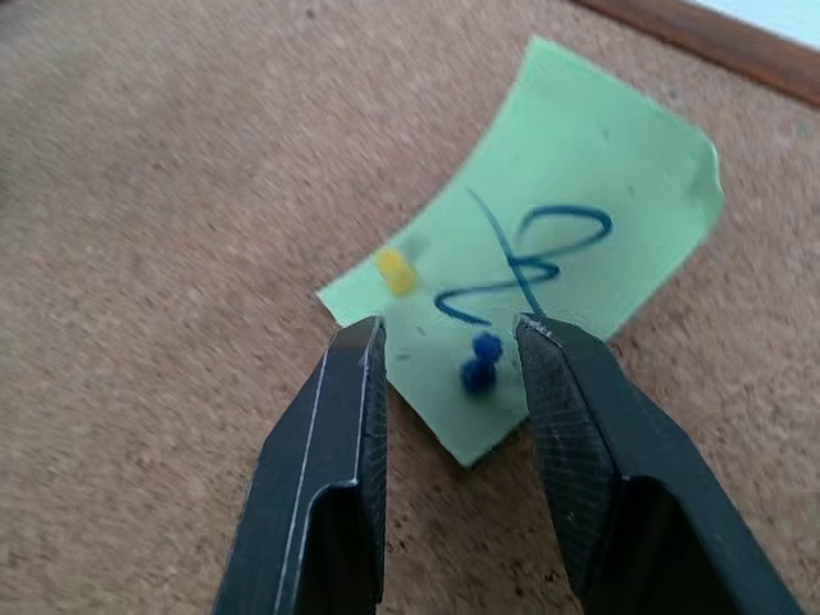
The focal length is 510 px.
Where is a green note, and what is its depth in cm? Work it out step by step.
Position in the image: (613, 180)
Edges: (449, 185), (617, 329)
Size in the image = √((617 - 449)² + (329 - 185)²) = 221 px
Physical size ≈ 5.4 cm
Depth = focal length · physical size / size in the image = 510 · 5.4 / 221 = 12.5 cm
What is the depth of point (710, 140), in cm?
12.7
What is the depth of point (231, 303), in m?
0.121
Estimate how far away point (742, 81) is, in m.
0.135
